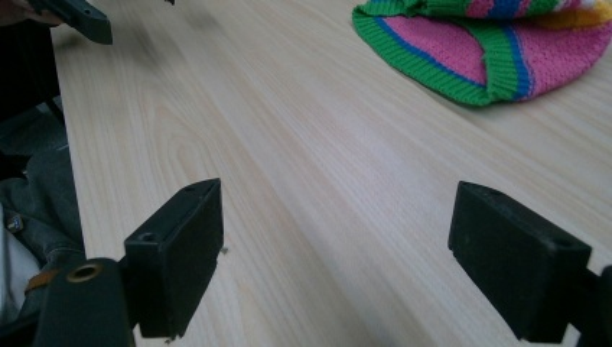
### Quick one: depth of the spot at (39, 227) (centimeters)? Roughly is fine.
30

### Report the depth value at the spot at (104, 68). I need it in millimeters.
284

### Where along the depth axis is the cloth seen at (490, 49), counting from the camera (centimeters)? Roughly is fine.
20

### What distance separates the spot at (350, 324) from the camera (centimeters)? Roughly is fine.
13

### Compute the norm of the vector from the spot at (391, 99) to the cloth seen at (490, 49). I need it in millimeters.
70

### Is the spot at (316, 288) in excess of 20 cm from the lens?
No.

